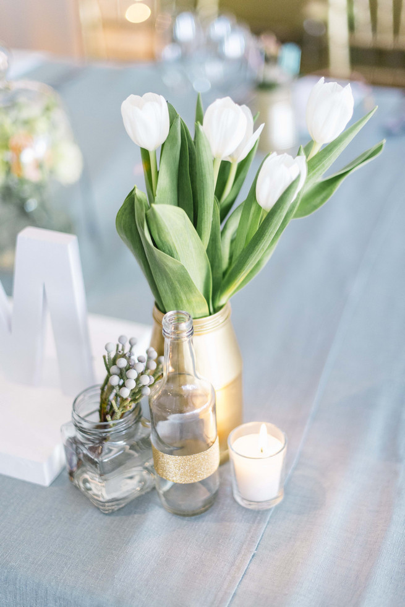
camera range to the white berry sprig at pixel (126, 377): 30.8 in
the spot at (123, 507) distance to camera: 33.0 in
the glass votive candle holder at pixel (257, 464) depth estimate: 31.3 in
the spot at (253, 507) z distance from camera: 32.6 in
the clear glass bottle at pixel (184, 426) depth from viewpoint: 31.0 in
